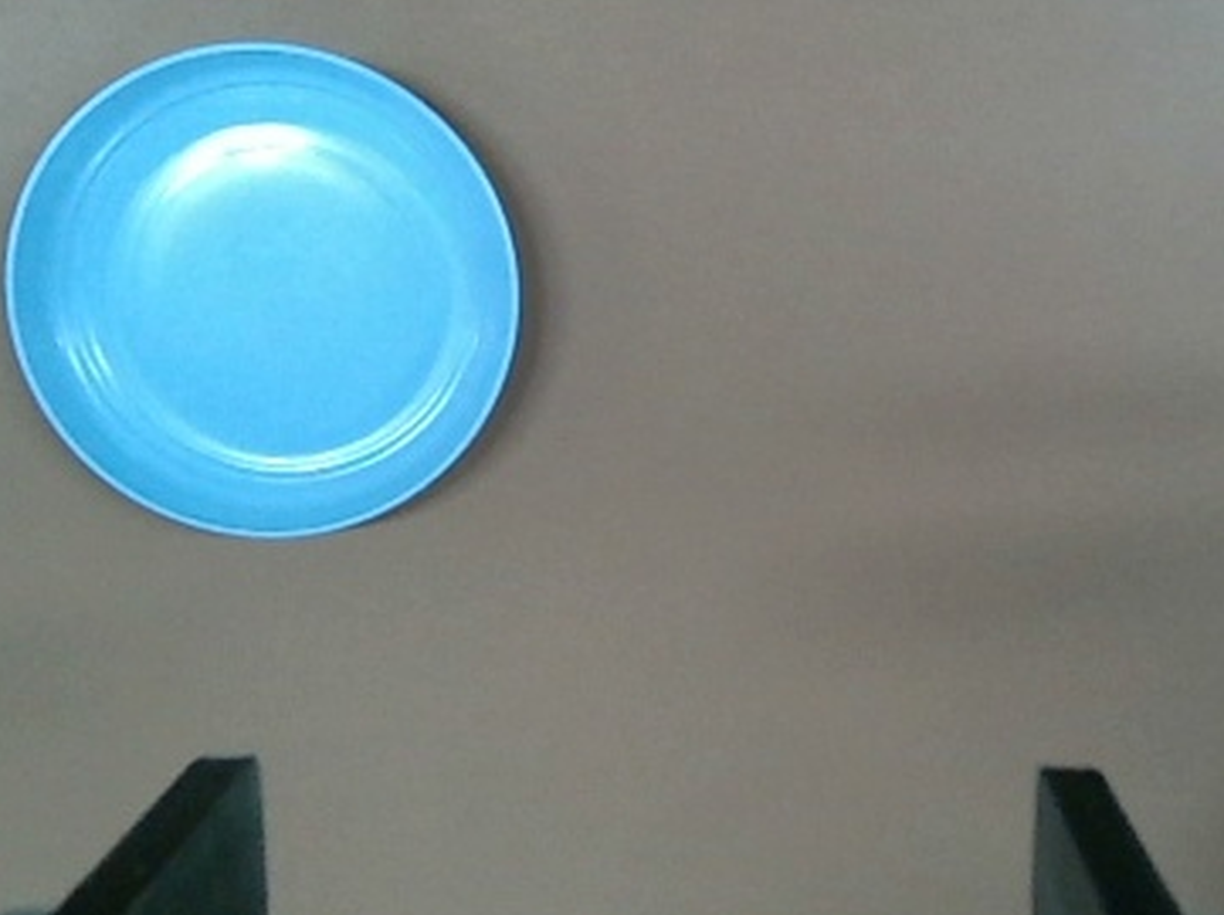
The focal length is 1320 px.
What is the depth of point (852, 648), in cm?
58.5
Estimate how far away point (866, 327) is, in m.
0.566
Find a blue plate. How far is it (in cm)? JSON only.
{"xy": [266, 289], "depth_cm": 53.5}
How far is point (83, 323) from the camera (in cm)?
52.5
